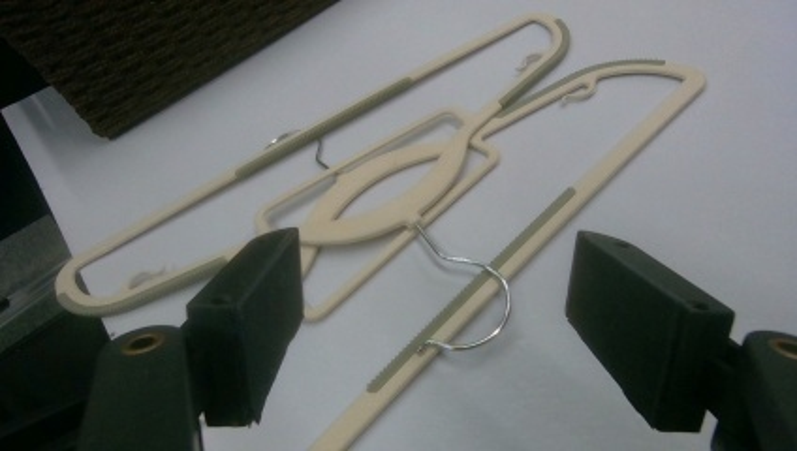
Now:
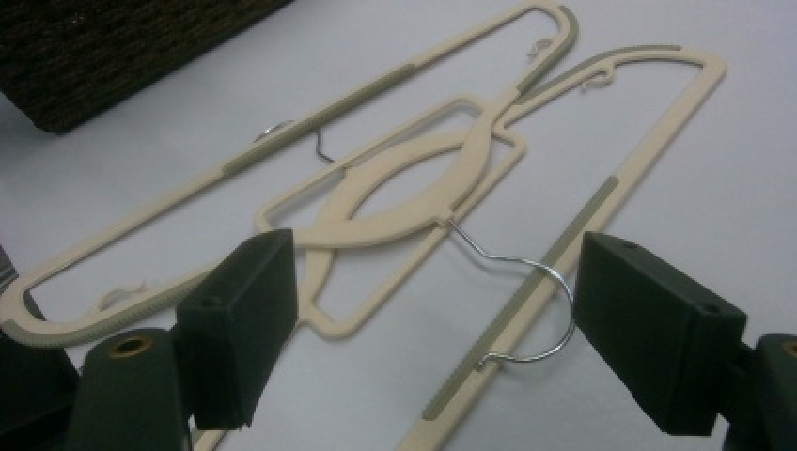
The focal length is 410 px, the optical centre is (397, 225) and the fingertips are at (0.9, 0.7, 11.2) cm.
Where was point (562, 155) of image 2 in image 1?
[531, 166]
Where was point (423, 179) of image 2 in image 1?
[402, 186]
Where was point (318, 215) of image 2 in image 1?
[309, 215]
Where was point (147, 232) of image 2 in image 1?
[171, 225]
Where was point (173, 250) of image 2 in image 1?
[190, 241]
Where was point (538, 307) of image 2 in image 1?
[481, 303]
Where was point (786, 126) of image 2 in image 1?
[748, 141]
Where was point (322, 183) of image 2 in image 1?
[316, 187]
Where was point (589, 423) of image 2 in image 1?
[506, 404]
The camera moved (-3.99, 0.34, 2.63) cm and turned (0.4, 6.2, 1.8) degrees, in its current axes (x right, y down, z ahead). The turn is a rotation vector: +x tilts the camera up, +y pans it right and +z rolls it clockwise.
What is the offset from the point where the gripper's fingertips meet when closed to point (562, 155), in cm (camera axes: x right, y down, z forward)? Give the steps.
Match in image 1: (531, 166)
Lens distortion: small
Without the rotation = (531, 166) rotated by (-0.4, -6.2, -1.8) degrees = (481, 167)
Parallax in x = 481 − 562 = -81 px
Pixels from centre = 481 − 397 = 84 px
Depth = (focal length × move right − pixels from centre × move ahead) ÷ parallax = (410 × (-3.99) − 84 × 2.63) ÷ (-81) = (-1635.9 − 220.92) ÷ (-81) = -1856.82 ÷ (-81) = 22.9 cm
Right of the camera = (x − centre x) × depth ÷ focal length = (562 − 397) × 22.9 ÷ 410 = 9.2 cm
Down from the camera = (y − centre y) × depth ÷ focal length = (155 − 225) × 22.9 ÷ 410 = -3.9 cm
Offset = (right, down, depth) − fingertips = (9.2, -3.9, 22.9) − (0.9, 0.7, 11.2) = (8.3, -4.6, 11.7) cm
If I closed now, would that point be between the fingertips? no
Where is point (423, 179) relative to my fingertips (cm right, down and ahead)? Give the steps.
Match in image 1: (402, 186)
Lens distortion: small
Without the rotation = (402, 186) rotated by (-0.4, -6.2, -1.8) degrees = (356, 189)
Parallax in x = 356 − 423 = -67 px
Pixels from centre = 356 − 397 = -41 px
Depth = (focal length × move right − pixels from centre × move ahead) ÷ parallax = (410 × (-3.99) − (-41) × 2.63) ÷ (-67) = (-1635.9 − (-107.83)) ÷ (-67) = -1528.07 ÷ (-67) = 22.8 cm
Right of the camera = (x − centre x) × depth ÷ focal length = (423 − 397) × 22.8 ÷ 410 = 1.4 cm
Down from the camera = (y − centre y) × depth ÷ focal length = (179 − 225) × 22.8 ÷ 410 = -2.6 cm
Offset = (right, down, depth) − fingertips = (1.4, -2.6, 22.8) − (0.9, 0.7, 11.2) = (0.5, -3.3, 11.6) cm
If I closed now, would that point be between the fingertips? no
